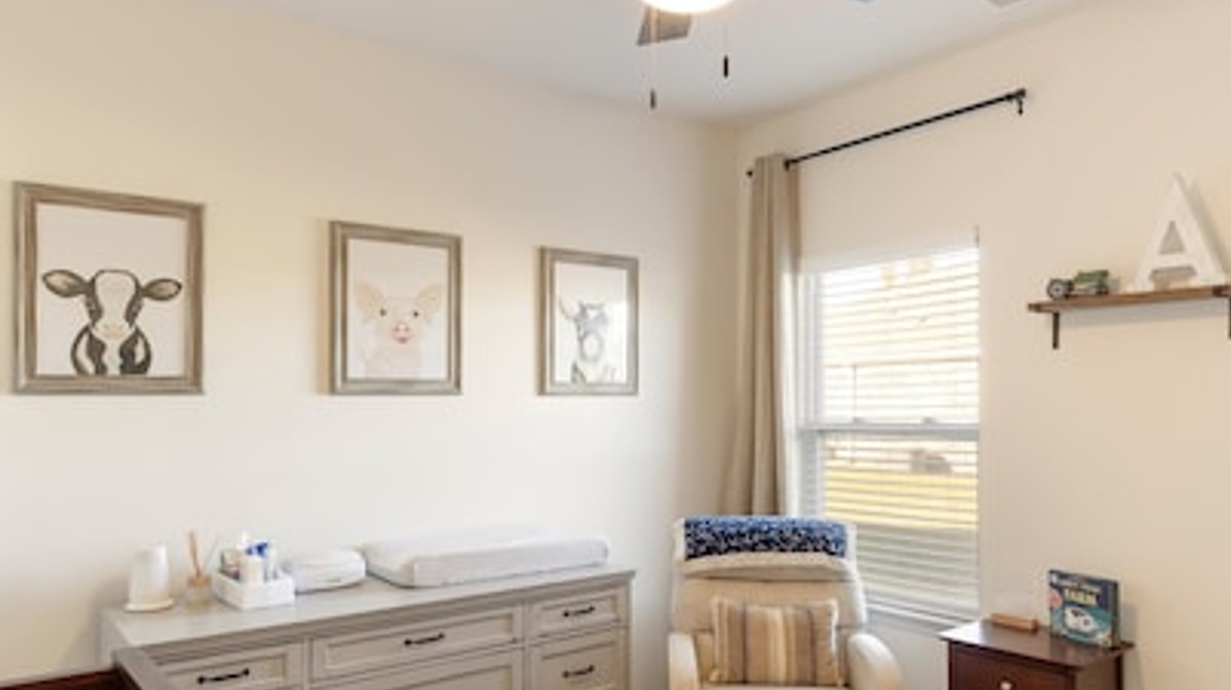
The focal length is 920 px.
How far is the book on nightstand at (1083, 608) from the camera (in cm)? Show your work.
Edge pixels: (1083, 573), (1083, 644)
Real size ≈ 23.4 cm
Size in pixels = 644 - 573 = 71 px
Depth = focal length · real size / size in pixels = 920 · 23.4 / 71 = 303.2 cm
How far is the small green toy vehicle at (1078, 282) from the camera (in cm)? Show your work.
Edge pixels: (1045, 286), (1111, 281)
Real size ≈ 21.8 cm
Size in pixels = √((1111 - 1045)² + (286 - 281)²) = 66 px
Depth = focal length · real size / size in pixels = 920 · 21.8 / 66 = 303.9 cm
